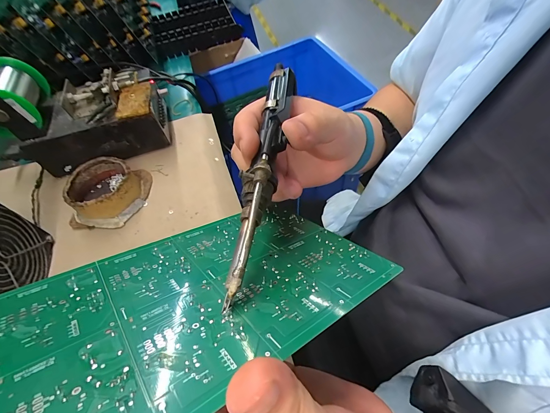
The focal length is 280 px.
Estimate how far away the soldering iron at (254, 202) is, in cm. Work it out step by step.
Edges: (283, 65), (226, 312)
Physical span across the line of sight ~ 16.7 cm
Apparent span = sqrt((283 - 226)**2 + (312 - 65)**2) = 253 px
Distance from the camera = focal length * physical span / apparent span = 280 * 16.7 / 253 = 18.5 cm
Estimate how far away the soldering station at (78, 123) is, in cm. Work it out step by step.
Edges: (5, 156), (167, 109)
Physical span across the line of sight ~ 25.4 cm
Apparent span = sqrt((167 - 5)**2 + (156 - 109)**2) = 169 px
Distance from the camera = focal length * physical span / apparent span = 280 * 25.4 / 169 = 42.1 cm
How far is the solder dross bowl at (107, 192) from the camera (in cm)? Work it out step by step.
Edges: (62, 192), (150, 192)
Physical span across the line of sight ~ 11.6 cm
Apparent span = 150 - 62 = 88 px
Distance from the camera = focal length * physical span / apparent span = 280 * 11.6 / 88 = 36.9 cm
